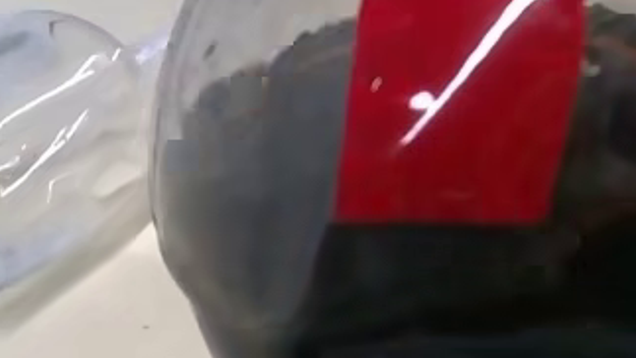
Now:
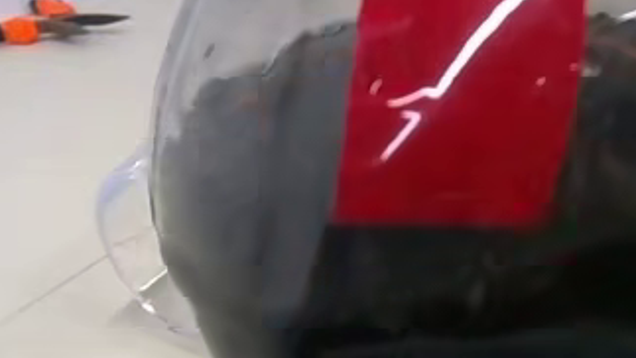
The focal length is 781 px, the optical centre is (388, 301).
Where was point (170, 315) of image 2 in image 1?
out of view
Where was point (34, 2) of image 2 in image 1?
out of view
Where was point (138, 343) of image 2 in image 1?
out of view
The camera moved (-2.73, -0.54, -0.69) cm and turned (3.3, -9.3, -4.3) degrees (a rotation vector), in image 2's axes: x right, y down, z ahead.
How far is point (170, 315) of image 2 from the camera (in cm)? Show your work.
Match in image 1: out of view, so can't triangulate
Estimated depth ≈ 25.7 cm
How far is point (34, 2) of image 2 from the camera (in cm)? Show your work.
Match in image 1: out of view, so can't triangulate
Estimated depth ≈ 63.7 cm
